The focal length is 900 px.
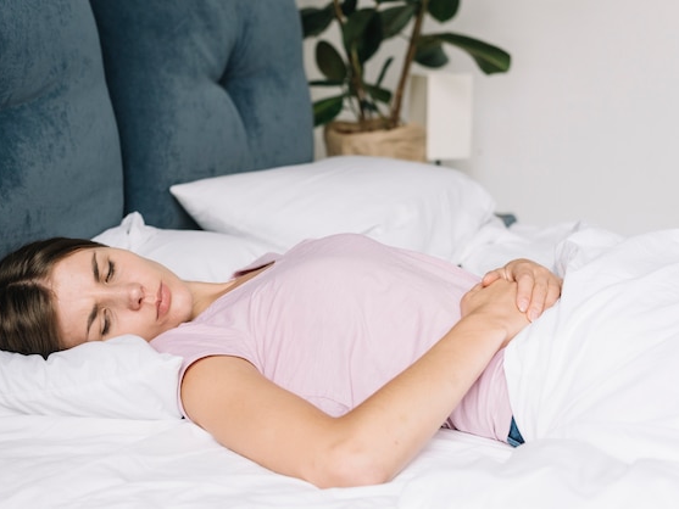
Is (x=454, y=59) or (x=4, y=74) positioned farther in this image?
(x=454, y=59)

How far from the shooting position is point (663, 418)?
0.98m

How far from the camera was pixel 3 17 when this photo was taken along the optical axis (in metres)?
1.47

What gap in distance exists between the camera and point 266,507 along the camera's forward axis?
0.98 meters

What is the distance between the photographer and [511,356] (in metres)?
1.15

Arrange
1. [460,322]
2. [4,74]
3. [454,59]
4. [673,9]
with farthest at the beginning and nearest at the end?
[454,59] → [673,9] → [4,74] → [460,322]

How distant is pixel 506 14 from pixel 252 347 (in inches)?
90.7

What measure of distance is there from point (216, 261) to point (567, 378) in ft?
2.63

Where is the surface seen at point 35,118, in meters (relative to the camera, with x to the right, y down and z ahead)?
(-0.53, -0.24, 1.57)

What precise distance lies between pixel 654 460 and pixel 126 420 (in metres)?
0.68

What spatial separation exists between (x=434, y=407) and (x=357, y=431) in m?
0.10

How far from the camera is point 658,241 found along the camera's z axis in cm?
133

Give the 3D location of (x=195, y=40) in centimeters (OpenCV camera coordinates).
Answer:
(-31, -46, 194)

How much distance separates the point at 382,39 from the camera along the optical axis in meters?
2.80

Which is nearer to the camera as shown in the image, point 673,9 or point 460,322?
point 460,322

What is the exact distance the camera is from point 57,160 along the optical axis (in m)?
1.59

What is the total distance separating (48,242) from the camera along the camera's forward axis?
1.39 metres

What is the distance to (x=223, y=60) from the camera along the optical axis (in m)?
2.06

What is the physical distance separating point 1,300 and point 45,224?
0.89 feet

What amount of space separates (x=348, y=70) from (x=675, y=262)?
192 centimetres

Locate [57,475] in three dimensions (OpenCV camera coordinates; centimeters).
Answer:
(-33, 26, 106)

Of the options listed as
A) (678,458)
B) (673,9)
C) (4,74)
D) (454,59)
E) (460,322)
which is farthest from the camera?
(454,59)
